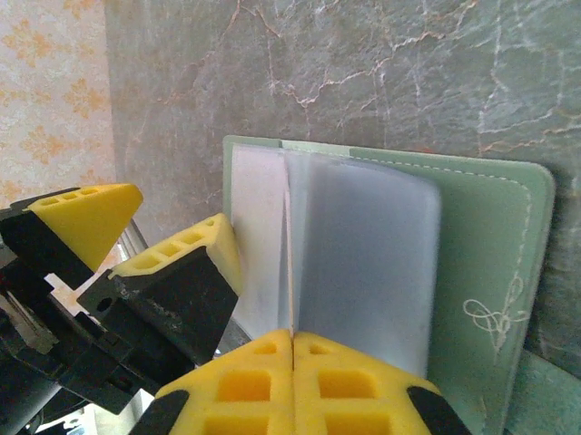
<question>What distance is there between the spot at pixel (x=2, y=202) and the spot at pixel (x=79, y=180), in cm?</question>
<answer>10.7</answer>
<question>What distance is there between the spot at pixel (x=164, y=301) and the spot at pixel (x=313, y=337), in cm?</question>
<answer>7.5</answer>
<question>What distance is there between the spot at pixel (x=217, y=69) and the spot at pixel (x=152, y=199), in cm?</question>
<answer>22.1</answer>
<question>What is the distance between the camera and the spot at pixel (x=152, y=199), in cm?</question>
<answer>38.2</answer>
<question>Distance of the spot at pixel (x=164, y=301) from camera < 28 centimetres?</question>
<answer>yes</answer>
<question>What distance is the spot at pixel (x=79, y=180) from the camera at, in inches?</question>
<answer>22.7</answer>
